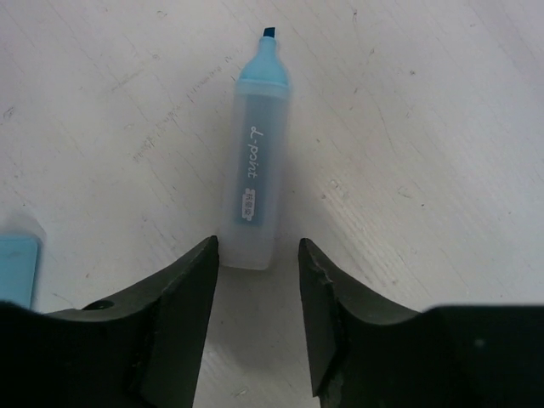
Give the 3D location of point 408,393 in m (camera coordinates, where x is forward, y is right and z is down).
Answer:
(0.045, 0.019, 0.025)

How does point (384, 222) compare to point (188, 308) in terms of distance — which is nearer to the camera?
point (188, 308)

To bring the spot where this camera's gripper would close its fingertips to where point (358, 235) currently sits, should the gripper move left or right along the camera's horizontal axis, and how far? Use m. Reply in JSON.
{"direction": "right", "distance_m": 0.045}

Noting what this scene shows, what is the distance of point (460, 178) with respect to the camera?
0.483 ft

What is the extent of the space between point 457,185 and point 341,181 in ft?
0.171

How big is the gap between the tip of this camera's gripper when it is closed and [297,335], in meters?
0.044

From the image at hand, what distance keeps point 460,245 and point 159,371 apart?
0.438 feet

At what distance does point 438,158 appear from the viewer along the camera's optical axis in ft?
0.483

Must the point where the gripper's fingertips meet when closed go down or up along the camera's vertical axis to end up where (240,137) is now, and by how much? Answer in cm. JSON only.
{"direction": "up", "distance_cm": 4.7}

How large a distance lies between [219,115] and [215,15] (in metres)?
0.044

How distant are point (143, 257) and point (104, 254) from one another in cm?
1.8

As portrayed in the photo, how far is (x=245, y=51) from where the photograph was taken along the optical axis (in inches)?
5.78

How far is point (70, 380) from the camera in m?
0.048

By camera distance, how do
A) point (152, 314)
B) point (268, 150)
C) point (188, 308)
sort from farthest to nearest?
point (268, 150) > point (188, 308) > point (152, 314)

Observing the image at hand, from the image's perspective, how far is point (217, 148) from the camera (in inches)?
5.83

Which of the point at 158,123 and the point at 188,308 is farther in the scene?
the point at 158,123

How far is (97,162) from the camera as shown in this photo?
14.9 cm

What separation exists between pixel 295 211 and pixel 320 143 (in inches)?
1.27

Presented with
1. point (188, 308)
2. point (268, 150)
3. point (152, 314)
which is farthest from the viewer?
point (268, 150)

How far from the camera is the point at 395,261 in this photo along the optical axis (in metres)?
0.149

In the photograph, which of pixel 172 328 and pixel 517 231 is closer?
pixel 172 328

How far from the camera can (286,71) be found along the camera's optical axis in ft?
0.474

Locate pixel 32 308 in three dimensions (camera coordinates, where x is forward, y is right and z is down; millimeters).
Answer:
(151, -110, 46)

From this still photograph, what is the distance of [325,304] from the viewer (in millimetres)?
86

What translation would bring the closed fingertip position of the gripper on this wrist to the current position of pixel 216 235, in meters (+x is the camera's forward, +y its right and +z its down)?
(0.000, -0.019, -0.005)

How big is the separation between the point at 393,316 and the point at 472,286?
0.348ft

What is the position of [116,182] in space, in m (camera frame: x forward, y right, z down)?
(0.149, -0.070, -0.012)
